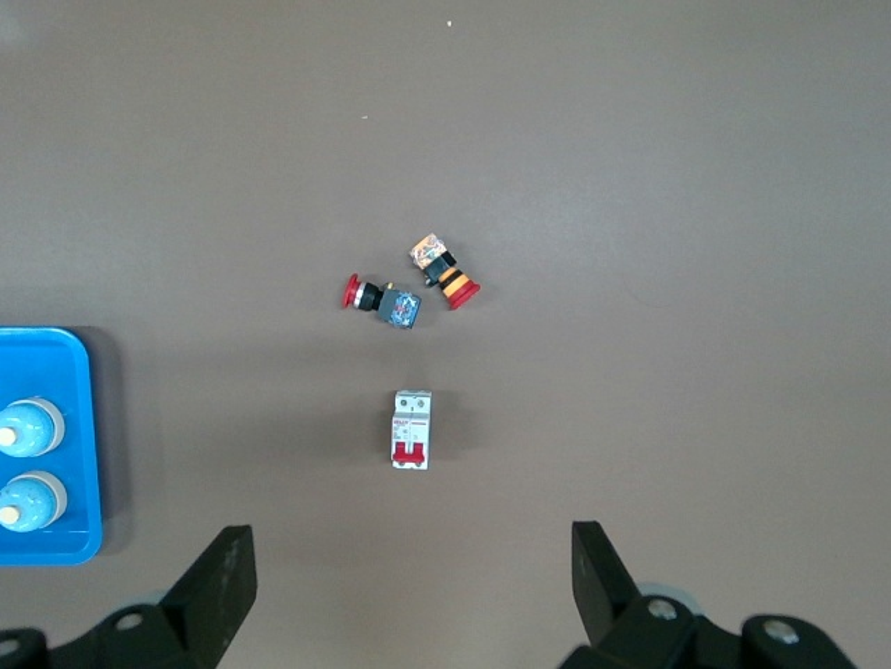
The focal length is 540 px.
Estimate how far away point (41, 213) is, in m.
0.571
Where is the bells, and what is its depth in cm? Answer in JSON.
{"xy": [28, 428], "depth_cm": 55.5}
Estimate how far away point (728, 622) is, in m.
0.622
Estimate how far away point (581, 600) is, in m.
0.139
